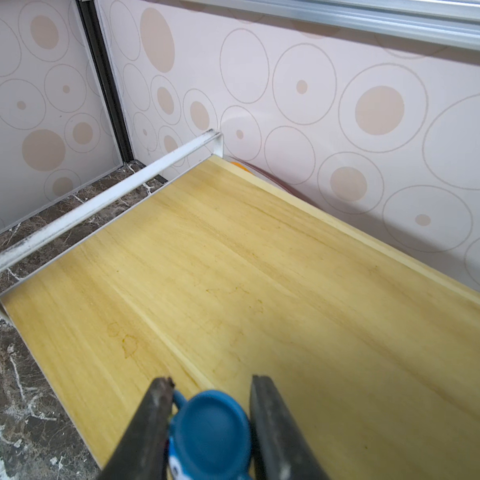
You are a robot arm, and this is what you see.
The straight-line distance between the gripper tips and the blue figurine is 18 mm.
